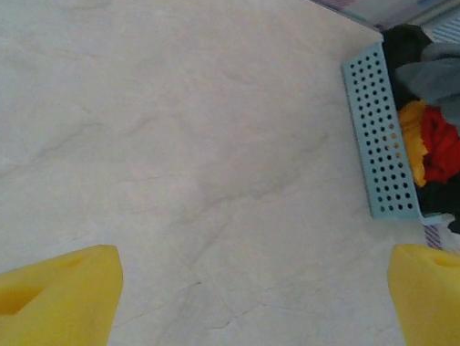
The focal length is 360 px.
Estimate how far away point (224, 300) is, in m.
0.369
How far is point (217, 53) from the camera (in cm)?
45.7
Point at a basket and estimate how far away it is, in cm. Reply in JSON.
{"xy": [380, 137], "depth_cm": 55.4}
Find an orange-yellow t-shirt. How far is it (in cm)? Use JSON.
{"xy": [412, 141], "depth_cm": 52.4}
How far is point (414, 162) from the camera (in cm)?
52.0
